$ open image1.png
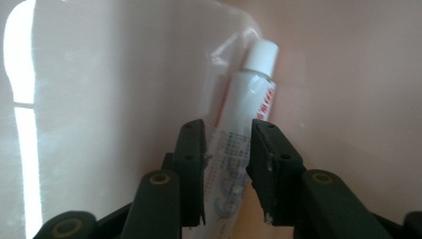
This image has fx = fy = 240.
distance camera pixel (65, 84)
102 millimetres.
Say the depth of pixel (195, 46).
Approximately 124 millimetres.
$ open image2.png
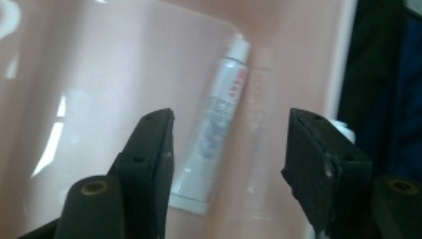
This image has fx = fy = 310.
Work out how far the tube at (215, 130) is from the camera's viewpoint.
220 millimetres.
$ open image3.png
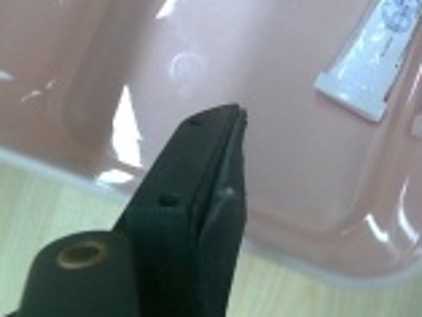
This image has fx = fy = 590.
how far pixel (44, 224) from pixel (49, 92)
~59 millimetres
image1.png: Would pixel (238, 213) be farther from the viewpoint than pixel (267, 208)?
yep
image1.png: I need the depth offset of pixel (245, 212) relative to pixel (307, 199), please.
Pixel (245, 212) is farther by 55 millimetres.
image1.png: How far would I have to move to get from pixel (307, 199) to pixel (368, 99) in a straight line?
Around 46 millimetres, point to point.
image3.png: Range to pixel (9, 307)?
Looks like 277 millimetres.
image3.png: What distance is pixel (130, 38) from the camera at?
278 millimetres from the camera.
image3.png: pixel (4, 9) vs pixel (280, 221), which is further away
Looks like pixel (280, 221).
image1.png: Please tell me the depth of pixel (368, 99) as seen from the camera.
The camera is 87 millimetres from pixel (368, 99).
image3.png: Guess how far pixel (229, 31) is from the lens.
The camera is 275 millimetres from pixel (229, 31).
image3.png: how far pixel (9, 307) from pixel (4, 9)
About 133 millimetres apart.
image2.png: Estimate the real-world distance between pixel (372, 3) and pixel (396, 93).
It's about 102 millimetres.
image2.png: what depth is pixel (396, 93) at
311 millimetres.
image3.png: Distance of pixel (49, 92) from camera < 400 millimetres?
yep
